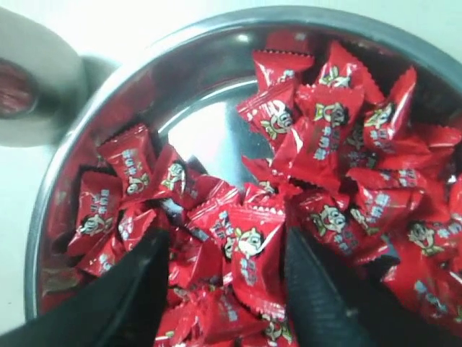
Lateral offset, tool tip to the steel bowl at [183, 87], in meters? Left by 0.023 m.
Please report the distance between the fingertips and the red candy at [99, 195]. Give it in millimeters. 103 mm.
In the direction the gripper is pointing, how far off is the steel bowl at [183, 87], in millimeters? 90 mm.
